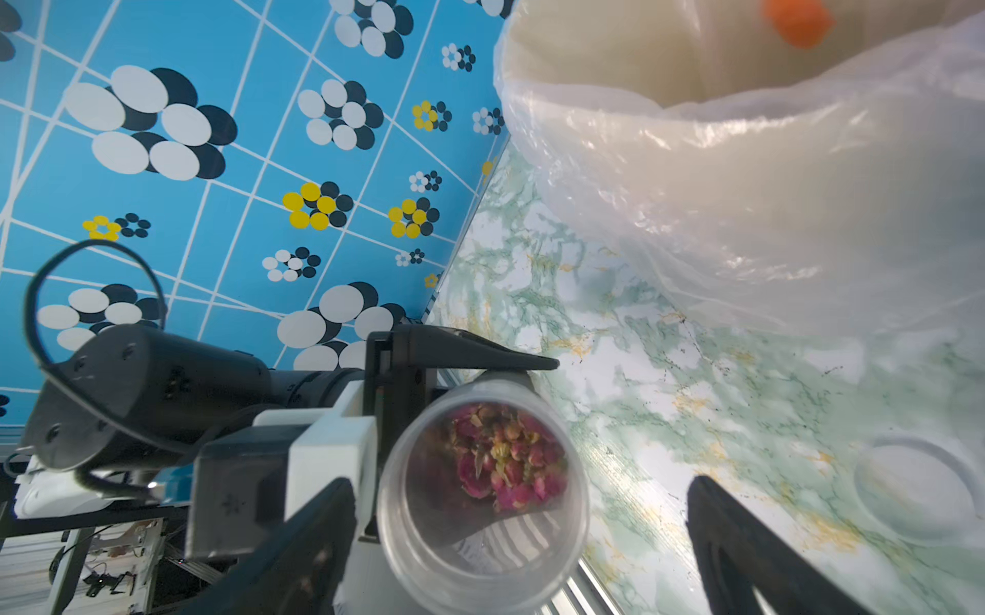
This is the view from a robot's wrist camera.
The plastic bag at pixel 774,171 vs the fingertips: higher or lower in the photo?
Higher
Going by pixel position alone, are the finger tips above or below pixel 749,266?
Below
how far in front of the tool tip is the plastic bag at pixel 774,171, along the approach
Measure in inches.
1.8 inches
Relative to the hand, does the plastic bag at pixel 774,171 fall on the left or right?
Right
